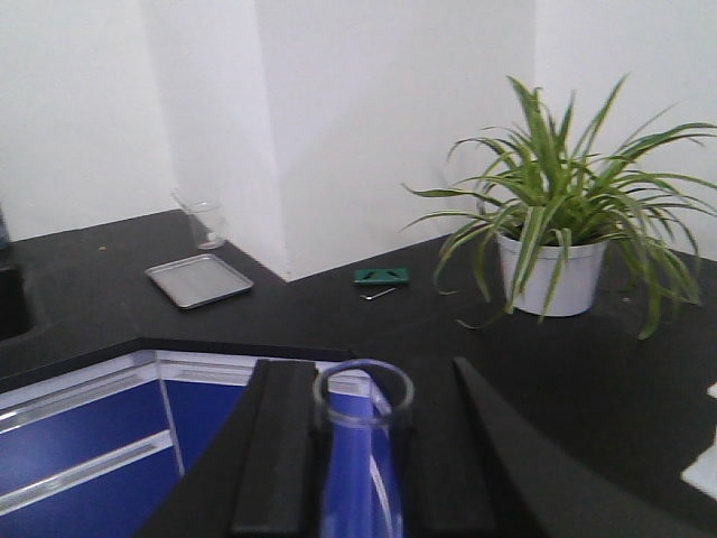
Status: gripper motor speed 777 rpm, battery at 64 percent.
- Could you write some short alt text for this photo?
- A gripper's view of a dark worktop with a leafy potted plant against a white wall.
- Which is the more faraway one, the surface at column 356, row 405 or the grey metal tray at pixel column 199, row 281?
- the grey metal tray at pixel column 199, row 281
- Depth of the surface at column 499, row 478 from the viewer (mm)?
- 78 mm
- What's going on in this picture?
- A gripper with dark fingers is in front of a blue area with white edges, and a dark surface beyond it holds a potted plant and a few small items.
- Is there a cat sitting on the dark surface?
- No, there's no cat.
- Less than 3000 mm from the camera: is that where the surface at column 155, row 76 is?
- yes
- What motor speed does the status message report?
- 777 rpm
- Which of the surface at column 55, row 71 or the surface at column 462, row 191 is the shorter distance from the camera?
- the surface at column 462, row 191
